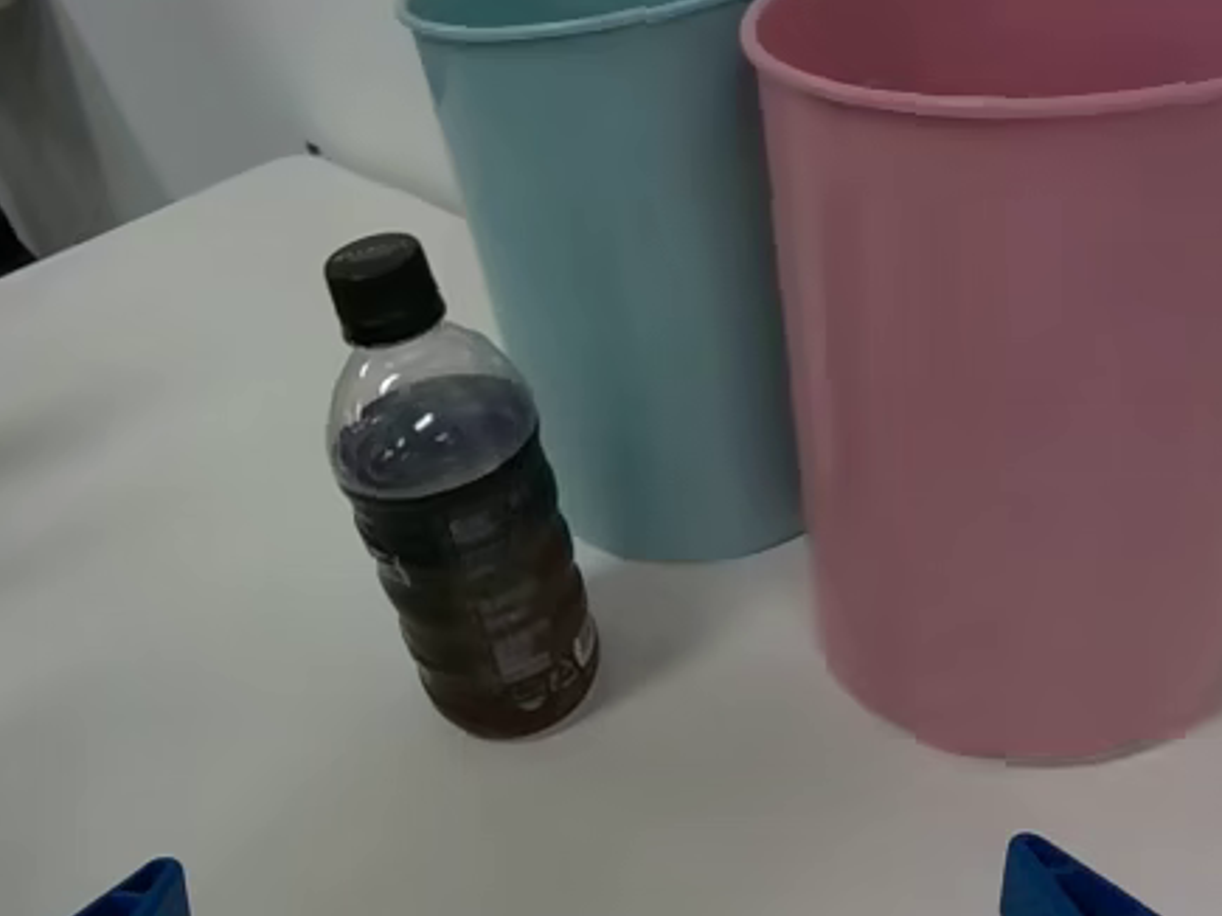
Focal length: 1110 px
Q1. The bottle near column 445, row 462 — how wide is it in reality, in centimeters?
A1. 6.3 centimeters.

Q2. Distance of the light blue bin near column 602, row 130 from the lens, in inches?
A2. 13.7 inches.

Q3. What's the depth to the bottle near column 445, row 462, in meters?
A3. 0.333 meters.

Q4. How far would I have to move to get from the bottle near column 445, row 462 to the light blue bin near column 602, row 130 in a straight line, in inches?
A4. 4.6 inches.

